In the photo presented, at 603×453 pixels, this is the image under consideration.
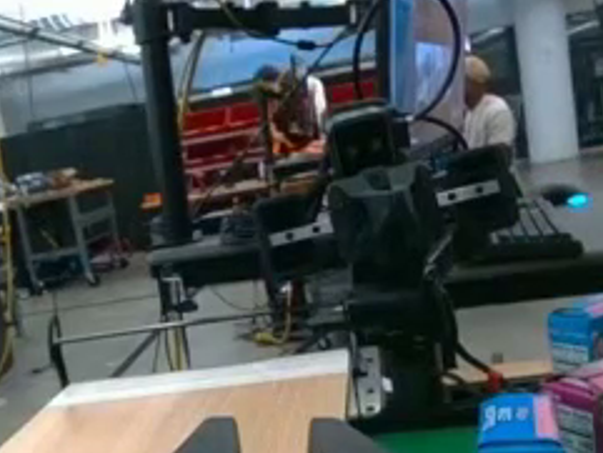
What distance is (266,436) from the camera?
39.0cm

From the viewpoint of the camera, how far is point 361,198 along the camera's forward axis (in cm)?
57.8

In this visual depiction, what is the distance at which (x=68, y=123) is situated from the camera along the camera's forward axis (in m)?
5.33

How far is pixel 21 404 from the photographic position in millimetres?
3764

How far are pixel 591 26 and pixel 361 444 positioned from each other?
5.54 meters

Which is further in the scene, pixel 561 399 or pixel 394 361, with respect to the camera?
pixel 394 361

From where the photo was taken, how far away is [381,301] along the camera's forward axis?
73.0 centimetres

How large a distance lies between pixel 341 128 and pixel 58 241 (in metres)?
5.21

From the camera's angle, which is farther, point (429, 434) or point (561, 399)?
point (429, 434)

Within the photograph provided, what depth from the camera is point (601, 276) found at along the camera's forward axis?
3.697 feet

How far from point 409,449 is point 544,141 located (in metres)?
4.60

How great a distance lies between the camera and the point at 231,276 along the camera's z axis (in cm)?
121.9

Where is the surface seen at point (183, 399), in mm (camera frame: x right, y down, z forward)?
(-71, 103, 472)

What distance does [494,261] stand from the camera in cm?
115.5

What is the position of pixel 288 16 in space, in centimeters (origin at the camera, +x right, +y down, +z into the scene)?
(-2.5, -33.1, 133.5)

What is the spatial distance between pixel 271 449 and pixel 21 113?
535.1 cm

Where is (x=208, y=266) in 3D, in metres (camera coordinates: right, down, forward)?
(-0.142, 0.061, 1.220)

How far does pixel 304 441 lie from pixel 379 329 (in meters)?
0.38

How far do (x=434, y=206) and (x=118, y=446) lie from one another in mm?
298

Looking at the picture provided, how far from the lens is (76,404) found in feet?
1.61
